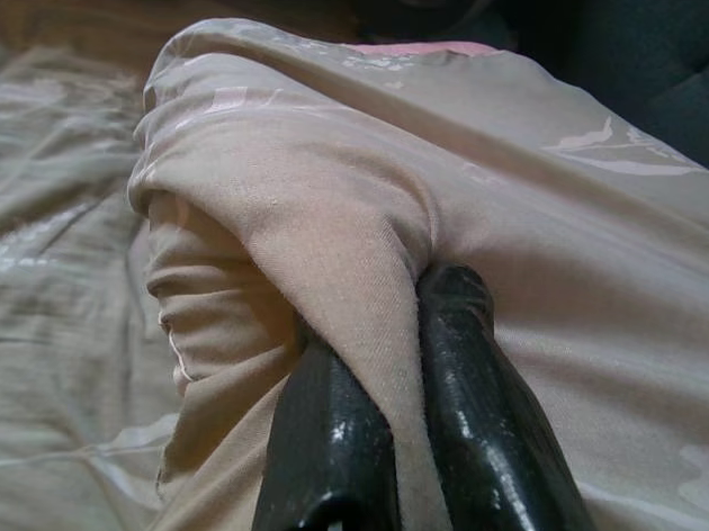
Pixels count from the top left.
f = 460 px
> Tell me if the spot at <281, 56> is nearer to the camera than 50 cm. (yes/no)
Yes
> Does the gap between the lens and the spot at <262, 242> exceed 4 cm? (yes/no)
Yes
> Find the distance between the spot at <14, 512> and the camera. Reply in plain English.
26.2 cm.
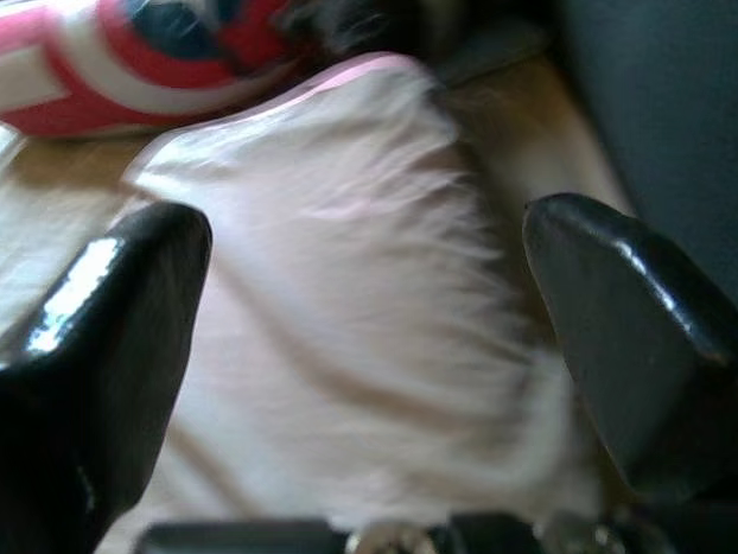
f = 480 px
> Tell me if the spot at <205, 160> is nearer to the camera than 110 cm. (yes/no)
Yes
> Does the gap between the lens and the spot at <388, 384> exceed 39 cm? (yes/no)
No
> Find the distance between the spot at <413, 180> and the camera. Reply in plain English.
37.6 cm.
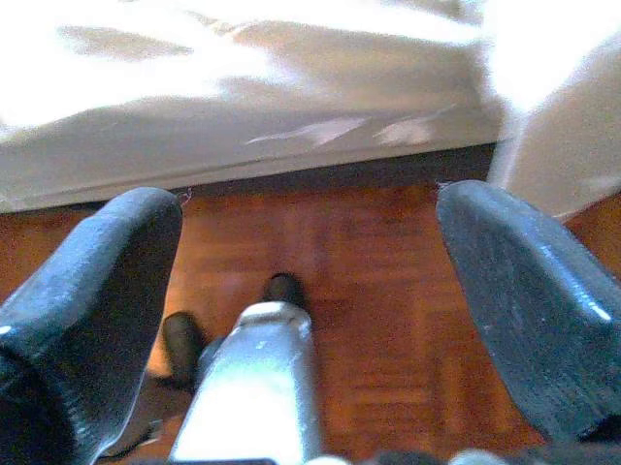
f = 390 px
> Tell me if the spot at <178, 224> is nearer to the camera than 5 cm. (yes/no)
No
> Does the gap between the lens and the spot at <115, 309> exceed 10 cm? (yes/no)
No
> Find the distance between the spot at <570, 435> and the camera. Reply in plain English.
6.0 cm.
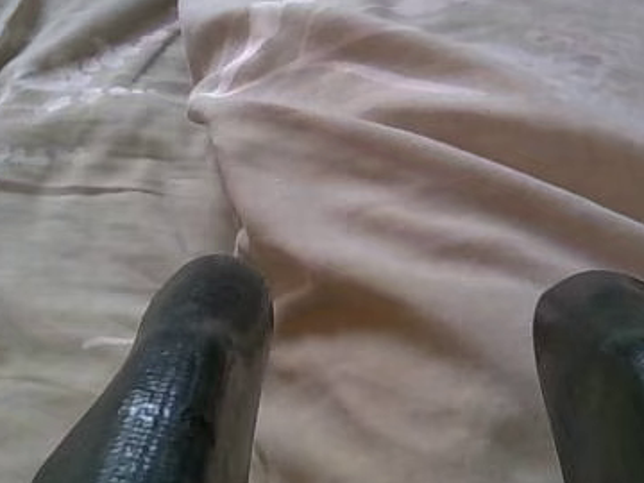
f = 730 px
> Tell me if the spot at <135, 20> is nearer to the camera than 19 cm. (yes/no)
No
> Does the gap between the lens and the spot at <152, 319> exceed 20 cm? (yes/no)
No
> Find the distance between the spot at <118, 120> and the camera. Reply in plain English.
37.1 cm.
